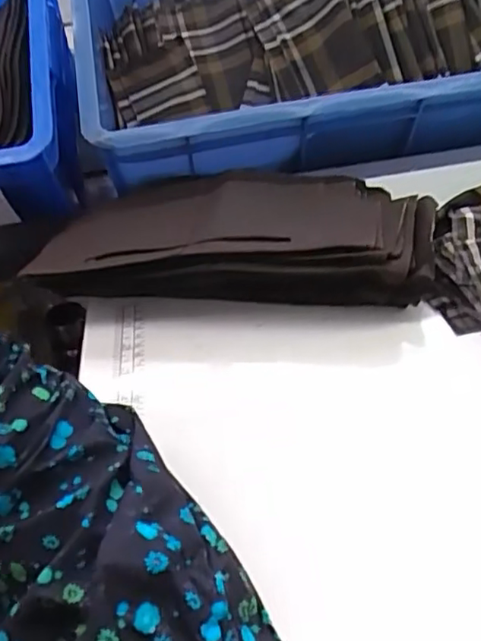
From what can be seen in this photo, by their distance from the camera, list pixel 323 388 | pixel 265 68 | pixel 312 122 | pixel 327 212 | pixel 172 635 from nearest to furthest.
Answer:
pixel 172 635
pixel 323 388
pixel 327 212
pixel 312 122
pixel 265 68

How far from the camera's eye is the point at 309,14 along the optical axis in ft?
2.092

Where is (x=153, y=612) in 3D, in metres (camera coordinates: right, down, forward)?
(-0.032, 0.108, 0.222)

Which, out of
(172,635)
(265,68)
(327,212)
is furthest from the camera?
(265,68)

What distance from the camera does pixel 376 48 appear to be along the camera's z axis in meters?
0.628

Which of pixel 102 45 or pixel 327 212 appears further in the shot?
pixel 102 45

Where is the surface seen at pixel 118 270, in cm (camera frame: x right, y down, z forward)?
(-8.8, -3.6, 43.2)

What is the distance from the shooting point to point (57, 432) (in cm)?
29.1

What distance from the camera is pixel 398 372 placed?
0.410m

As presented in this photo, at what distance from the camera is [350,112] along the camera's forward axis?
1.859 ft

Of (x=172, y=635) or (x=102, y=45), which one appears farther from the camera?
(x=102, y=45)

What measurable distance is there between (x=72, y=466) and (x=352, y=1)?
563mm

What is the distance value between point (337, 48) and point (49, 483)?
545 millimetres

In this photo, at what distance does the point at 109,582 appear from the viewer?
0.220 m

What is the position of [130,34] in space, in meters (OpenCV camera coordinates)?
(-0.119, -0.310, 0.650)

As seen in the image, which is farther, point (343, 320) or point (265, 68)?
point (265, 68)

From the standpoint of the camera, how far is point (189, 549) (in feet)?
0.806

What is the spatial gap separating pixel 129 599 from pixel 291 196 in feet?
1.263

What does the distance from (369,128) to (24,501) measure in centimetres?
47.4

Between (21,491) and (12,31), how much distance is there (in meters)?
0.491

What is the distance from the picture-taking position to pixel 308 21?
2.080 feet

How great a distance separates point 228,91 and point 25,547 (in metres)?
0.527

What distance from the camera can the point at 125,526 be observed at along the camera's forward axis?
0.236 meters
